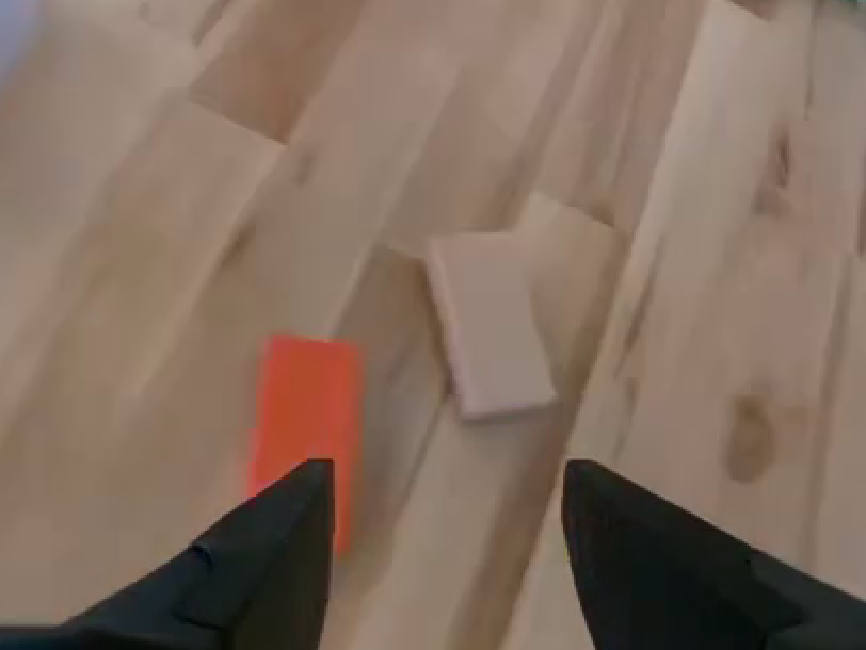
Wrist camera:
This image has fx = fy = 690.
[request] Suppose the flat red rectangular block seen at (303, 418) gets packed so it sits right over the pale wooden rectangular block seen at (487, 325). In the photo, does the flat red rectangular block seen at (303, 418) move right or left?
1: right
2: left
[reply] 1
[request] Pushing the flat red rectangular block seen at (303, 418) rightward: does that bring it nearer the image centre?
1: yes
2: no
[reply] 1
